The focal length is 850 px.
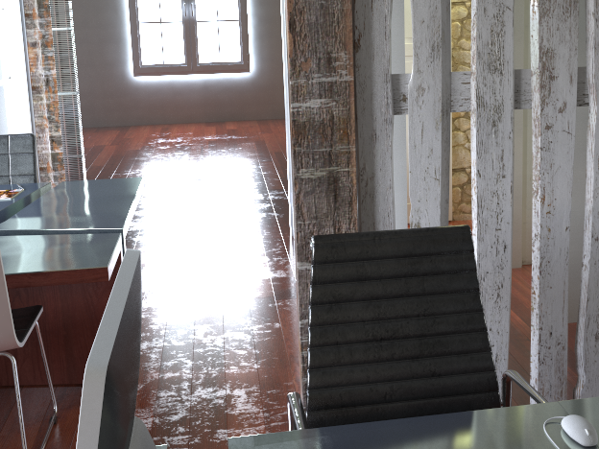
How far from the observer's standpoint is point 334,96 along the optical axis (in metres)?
2.34

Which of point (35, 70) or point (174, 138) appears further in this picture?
point (174, 138)

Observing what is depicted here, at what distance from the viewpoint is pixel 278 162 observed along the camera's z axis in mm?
8802

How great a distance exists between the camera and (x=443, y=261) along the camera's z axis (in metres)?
2.18

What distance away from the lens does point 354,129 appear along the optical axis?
237 cm

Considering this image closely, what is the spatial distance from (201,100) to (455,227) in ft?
33.2

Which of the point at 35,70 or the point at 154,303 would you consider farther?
the point at 35,70

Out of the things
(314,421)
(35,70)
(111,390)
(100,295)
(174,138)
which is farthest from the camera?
(174,138)

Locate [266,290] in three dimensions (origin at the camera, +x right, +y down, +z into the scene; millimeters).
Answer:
(-185, 372, 4924)

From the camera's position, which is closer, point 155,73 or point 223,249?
point 223,249

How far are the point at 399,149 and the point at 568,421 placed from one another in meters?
1.21

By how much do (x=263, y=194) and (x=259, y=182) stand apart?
1.63ft

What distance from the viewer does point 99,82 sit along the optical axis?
11.8 meters

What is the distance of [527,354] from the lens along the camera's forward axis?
3.87 m

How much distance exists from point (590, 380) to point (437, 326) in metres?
0.81

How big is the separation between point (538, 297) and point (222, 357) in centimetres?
184

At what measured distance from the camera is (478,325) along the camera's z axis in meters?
2.19

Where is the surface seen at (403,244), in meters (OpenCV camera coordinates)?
(0.27, 0.05, 2.16)

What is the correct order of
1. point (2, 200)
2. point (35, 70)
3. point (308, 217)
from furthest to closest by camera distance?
point (35, 70)
point (2, 200)
point (308, 217)

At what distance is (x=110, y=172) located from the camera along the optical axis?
864cm

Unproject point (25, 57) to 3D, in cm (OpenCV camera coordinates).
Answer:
(-168, -104, 533)

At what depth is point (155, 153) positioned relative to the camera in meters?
9.66

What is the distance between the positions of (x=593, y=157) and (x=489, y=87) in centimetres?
40
